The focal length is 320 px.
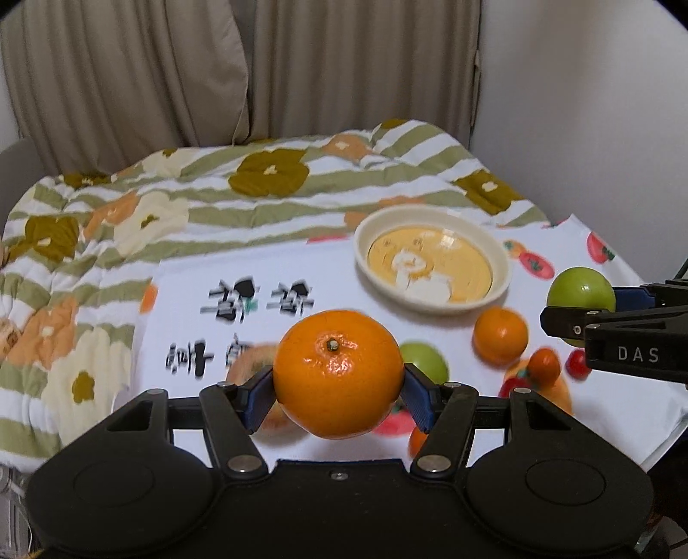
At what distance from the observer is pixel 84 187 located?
3.208ft

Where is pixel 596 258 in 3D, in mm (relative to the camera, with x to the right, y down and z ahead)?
(442, -69, 417)

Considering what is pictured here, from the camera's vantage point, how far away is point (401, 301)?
0.34 meters

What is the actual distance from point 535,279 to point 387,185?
587mm

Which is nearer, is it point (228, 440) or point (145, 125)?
point (228, 440)

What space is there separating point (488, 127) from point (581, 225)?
1014 mm

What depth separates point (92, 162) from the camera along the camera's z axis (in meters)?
1.07

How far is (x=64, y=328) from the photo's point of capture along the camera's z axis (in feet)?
1.83

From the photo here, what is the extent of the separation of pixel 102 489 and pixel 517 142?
144.2 centimetres

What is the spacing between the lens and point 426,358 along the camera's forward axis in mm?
254

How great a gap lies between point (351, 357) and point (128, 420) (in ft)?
0.28

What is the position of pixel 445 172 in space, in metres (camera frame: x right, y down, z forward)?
(0.374, -0.442, 1.018)

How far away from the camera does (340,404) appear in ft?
0.39

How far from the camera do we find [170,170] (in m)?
1.06

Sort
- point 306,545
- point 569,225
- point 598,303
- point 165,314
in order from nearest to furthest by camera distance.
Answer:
point 306,545 < point 598,303 < point 165,314 < point 569,225

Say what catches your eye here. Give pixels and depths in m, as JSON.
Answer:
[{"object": "small mandarin", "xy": [544, 366], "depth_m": 0.266}]

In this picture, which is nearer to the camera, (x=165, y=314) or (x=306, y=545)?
(x=306, y=545)

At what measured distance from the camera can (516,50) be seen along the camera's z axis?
2.726 feet
